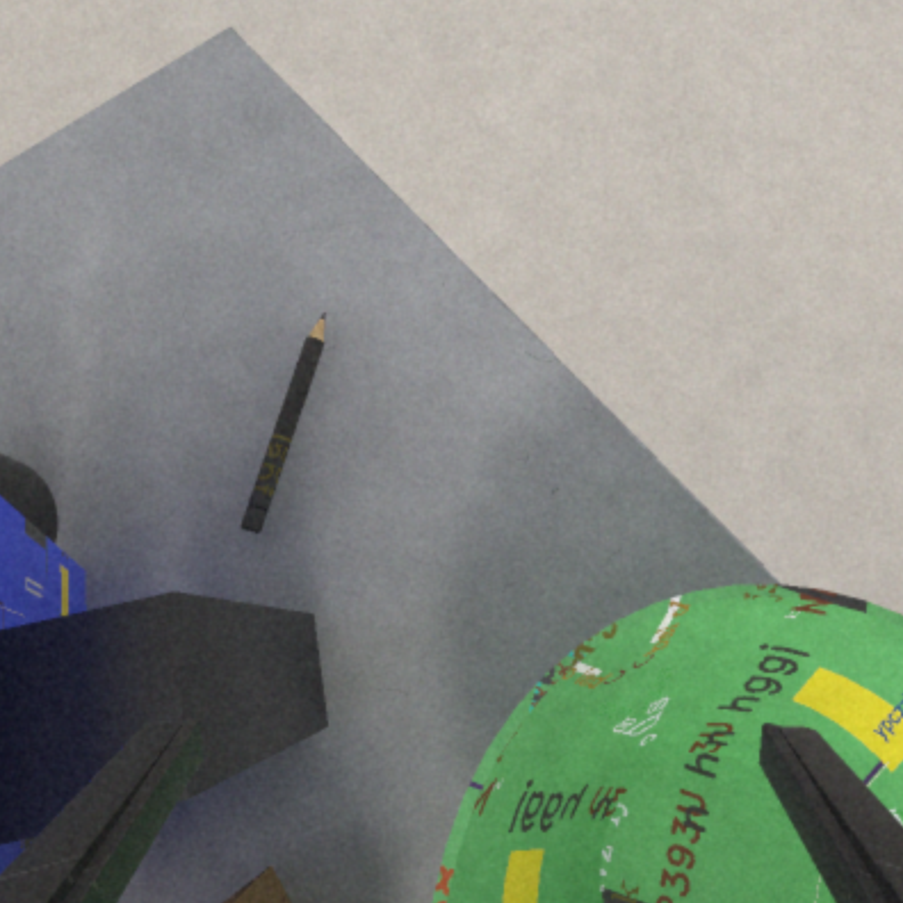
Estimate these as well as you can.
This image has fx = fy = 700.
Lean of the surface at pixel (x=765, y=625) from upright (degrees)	30
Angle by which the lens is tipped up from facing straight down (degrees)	15
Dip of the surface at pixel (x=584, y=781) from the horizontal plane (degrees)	55
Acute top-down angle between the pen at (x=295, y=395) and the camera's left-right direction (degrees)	76
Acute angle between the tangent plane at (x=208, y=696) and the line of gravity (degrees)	0
